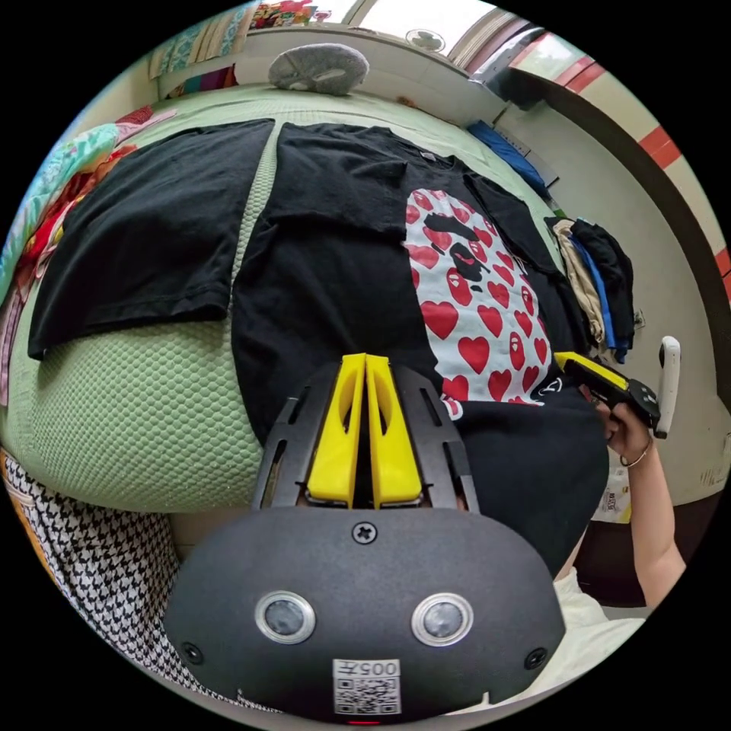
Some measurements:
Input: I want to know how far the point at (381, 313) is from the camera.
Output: around 19.1 cm
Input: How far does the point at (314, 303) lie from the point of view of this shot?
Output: around 17.4 cm
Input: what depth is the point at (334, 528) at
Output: around 4.7 cm
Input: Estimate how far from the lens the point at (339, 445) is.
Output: around 7.6 cm
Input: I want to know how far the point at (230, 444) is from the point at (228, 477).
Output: around 3.2 cm
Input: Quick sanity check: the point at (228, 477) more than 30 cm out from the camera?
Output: no
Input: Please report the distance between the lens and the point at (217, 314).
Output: around 14.2 cm
